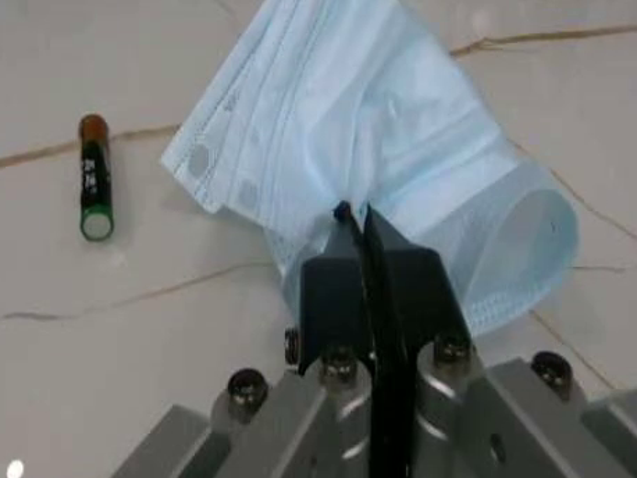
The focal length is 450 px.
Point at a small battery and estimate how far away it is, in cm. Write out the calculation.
Position in the image: (95, 177)
Edge pixels: (95, 114), (96, 240)
Size in pixels = √((96 - 95)² + (240 - 114)²) = 126 px
Physical size ≈ 4.2 cm
Distance from the camera = focal length · physical size / size in pixels = 450 · 4.2 / 126 = 15.0 cm
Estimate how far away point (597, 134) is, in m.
0.140
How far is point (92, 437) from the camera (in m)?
0.101
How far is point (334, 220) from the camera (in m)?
0.133
